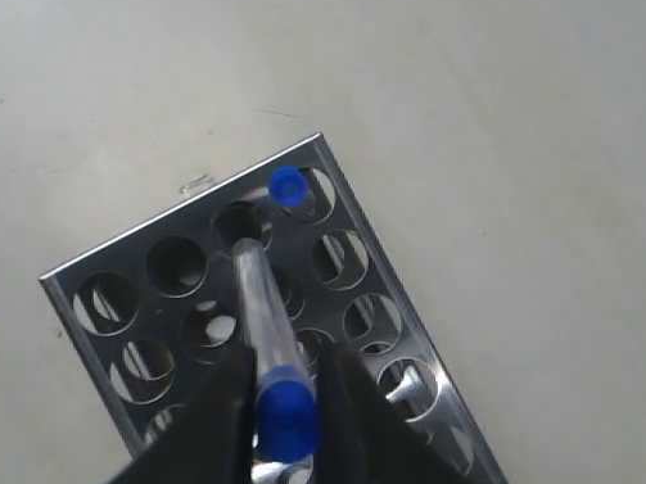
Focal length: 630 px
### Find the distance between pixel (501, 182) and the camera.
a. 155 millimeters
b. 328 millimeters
b.

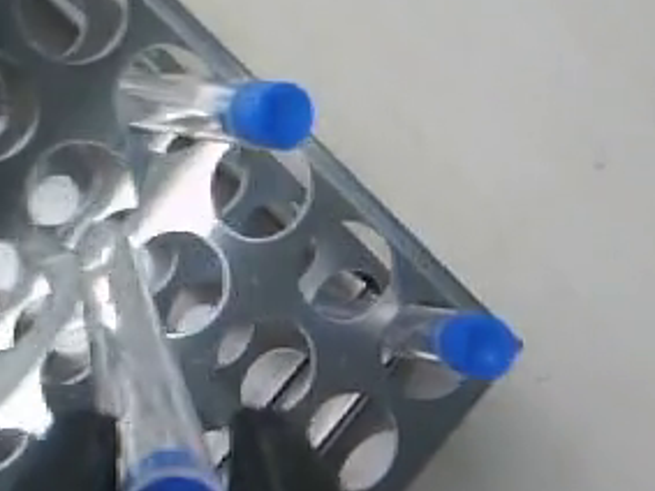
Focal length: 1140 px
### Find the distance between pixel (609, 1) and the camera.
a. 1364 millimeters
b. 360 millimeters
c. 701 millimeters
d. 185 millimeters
b.

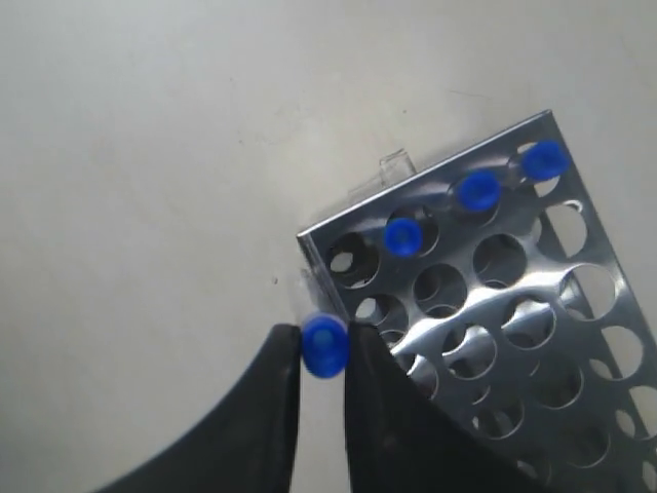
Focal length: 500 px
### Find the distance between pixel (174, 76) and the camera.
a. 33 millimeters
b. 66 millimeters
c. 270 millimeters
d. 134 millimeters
c.

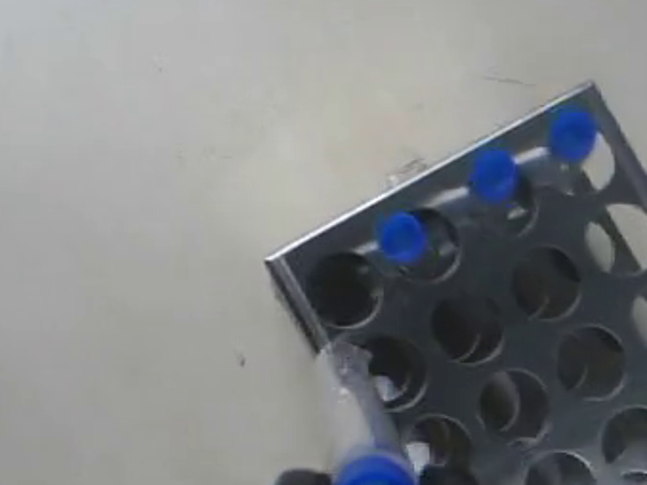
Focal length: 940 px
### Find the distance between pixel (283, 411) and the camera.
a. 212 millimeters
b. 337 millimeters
b.

